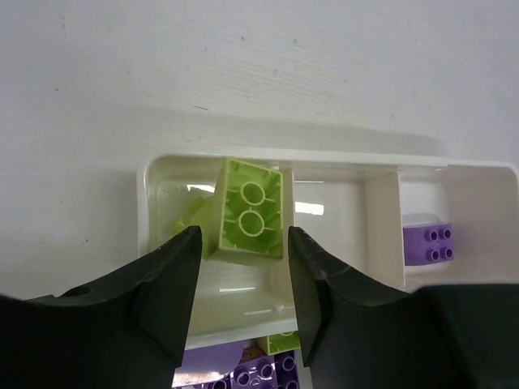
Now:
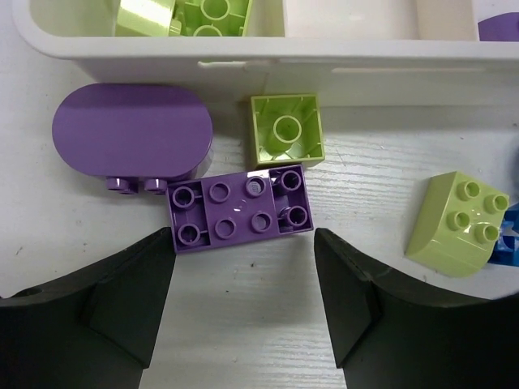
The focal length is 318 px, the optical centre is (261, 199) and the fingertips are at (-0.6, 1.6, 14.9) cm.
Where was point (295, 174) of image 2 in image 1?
[291, 360]
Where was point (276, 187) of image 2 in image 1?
[279, 369]
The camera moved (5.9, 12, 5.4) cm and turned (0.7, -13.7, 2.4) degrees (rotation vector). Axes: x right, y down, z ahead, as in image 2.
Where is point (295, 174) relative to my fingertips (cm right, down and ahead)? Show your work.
Same point in image 1: (291, 360)
Lens distortion: small
Without the rotation = (291, 360) rotated by (-0.7, 13.7, -2.4) degrees = (379, 371)
Disparity in y = 371 − 174 = 197 px
Pixels from centre = 371 − 199 = 172 px
Depth = (focal length × move down − pixels from centre × move ahead) / disparity = (318 × 12 − 172 × 5.4) / 197 = (3816 − 928.8) / 197 = 2887.2 / 197 = 14.7 cm
Right of the camera = (x − centre x) × depth / focal length = (295 − 261) × 14.7 / 318 = 1.6 cm
Down from the camera = (y − centre y) × depth / focal length = (174 − 199) × 14.7 / 318 = -1.2 cm
Offset = (right, down, depth) − fingertips = (1.6, -1.2, 14.7) − (-0.6, 1.6, 14.9) = (2.2, -2.8, -0.2) cm
If I closed now, would that point be between the fingertips? no
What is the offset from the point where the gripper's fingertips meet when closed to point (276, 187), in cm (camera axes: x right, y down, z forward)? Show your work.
Same point in image 1: (279, 369)
Lens distortion: small
Without the rotation = (279, 369) rotated by (-0.7, 13.7, -2.4) degrees = (366, 380)
Disparity in y = 380 − 187 = 193 px
Pixels from centre = 380 − 199 = 181 px
Depth = (focal length × move down − pixels from centre × move ahead) / disparity = (318 × 12 − 181 × 5.4) / 193 = (3816 − 977.4) / 193 = 2838.6 / 193 = 14.7 cm
Right of the camera = (x − centre x) × depth / focal length = (276 − 261) × 14.7 / 318 = 0.7 cm
Down from the camera = (y − centre y) × depth / focal length = (187 − 199) × 14.7 / 318 = -0.6 cm
Offset = (right, down, depth) − fingertips = (0.7, -0.6, 14.7) − (-0.6, 1.6, 14.9) = (1.3, -2.2, -0.2) cm
If I closed now, would that point be between the fingertips? no
